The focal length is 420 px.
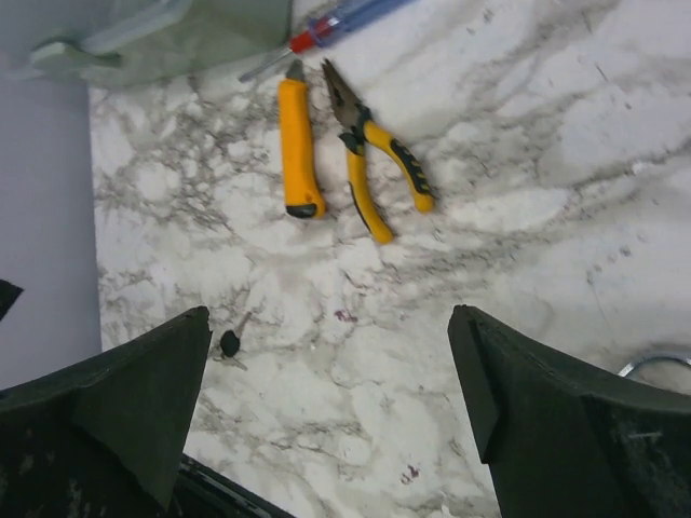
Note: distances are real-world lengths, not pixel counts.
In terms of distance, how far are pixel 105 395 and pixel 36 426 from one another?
19 mm

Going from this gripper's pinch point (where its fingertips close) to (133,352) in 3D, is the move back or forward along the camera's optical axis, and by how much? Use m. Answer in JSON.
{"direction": "back", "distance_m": 0.047}

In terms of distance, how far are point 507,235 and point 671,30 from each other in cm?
13.2

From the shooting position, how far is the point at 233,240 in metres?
0.449

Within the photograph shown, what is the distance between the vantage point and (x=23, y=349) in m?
0.647

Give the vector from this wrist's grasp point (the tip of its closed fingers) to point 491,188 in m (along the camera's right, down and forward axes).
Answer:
(0.099, -0.067, 0.126)

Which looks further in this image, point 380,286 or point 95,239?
point 95,239

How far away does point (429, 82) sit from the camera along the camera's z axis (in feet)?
0.979

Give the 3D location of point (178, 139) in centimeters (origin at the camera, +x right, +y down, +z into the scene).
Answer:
(-20.5, -14.7, 50.6)

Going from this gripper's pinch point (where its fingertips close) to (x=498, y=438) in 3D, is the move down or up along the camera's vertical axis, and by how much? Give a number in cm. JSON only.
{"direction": "down", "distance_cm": 2.7}

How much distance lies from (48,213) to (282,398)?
20.88 inches

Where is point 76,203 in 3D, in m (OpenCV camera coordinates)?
(-0.454, -0.098, 0.698)

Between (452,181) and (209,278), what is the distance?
30.7 centimetres

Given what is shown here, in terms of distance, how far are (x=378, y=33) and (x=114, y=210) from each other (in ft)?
1.609

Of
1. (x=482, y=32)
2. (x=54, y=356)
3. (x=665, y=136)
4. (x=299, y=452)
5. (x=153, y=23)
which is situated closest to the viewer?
(x=665, y=136)

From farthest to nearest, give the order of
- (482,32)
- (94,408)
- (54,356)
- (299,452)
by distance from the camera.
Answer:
1. (54,356)
2. (299,452)
3. (482,32)
4. (94,408)

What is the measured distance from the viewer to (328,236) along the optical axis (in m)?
0.365

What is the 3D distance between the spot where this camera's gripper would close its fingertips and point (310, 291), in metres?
0.235

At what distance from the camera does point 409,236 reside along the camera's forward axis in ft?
1.033

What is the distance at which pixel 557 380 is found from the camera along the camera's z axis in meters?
0.082

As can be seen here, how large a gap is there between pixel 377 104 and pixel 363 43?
5.1 centimetres

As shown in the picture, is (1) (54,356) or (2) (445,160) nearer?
(2) (445,160)

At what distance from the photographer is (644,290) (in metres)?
0.226

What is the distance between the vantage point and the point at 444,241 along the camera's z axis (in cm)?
29.8

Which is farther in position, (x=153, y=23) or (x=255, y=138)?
(x=255, y=138)

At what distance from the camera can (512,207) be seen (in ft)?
0.878

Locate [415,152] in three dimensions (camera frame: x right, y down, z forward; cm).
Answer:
(4.8, -8.0, 30.8)
